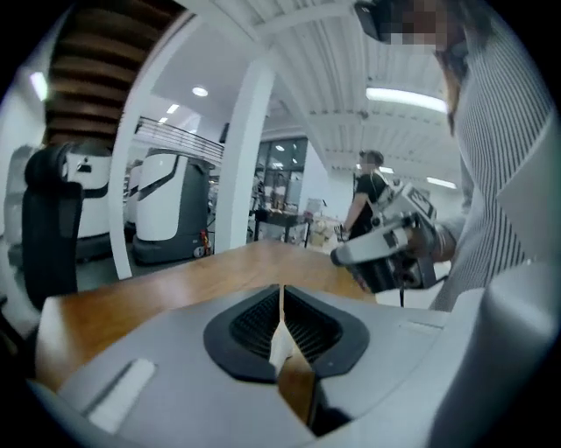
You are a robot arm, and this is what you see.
**Question:** depth of the bystander at (369, 194)
Tell me briefly.
**Answer:** Around 0.9 m.

**Question:** What distance separates point (305, 129) from the camera? Tell me briefly.
**Answer:** 2.3 m from the camera.

**Question:** What's the camera depth reading for point (326, 129)? Tell me briefly.
**Answer:** Around 2.5 m.

**Question:** Estimate the true distance between point (321, 136) and the bystander at (369, 194). Tell me briefly.
**Answer:** About 2.7 m.

**Question:** Looking at this photo, what's the depth of point (321, 136)? Answer in a sentence.
**Answer:** It's 2.9 m away.

